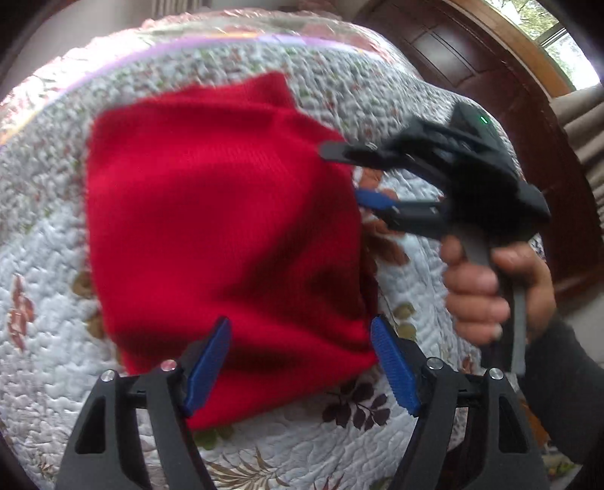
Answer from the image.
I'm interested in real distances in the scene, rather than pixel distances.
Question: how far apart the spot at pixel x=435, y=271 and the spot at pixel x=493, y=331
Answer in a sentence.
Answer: A straight line from the spot at pixel x=435, y=271 to the spot at pixel x=493, y=331 would be 182 millimetres long.

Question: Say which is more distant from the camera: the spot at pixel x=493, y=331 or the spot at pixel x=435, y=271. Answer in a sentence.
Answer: Of the spot at pixel x=493, y=331 and the spot at pixel x=435, y=271, the one sitting further away is the spot at pixel x=435, y=271.

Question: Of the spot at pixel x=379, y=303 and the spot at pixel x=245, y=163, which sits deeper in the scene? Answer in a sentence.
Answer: Between the spot at pixel x=379, y=303 and the spot at pixel x=245, y=163, the object deeper in the scene is the spot at pixel x=379, y=303.

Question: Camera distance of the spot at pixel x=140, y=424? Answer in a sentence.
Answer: From the viewpoint of this photo, the spot at pixel x=140, y=424 is 121 millimetres away.

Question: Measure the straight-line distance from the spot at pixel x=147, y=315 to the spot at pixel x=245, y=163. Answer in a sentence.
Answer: Measured in 3D, the distance from the spot at pixel x=147, y=315 to the spot at pixel x=245, y=163 is 121 millimetres.

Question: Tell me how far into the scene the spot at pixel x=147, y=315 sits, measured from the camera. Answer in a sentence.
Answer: The distance from the camera to the spot at pixel x=147, y=315 is 118 millimetres.

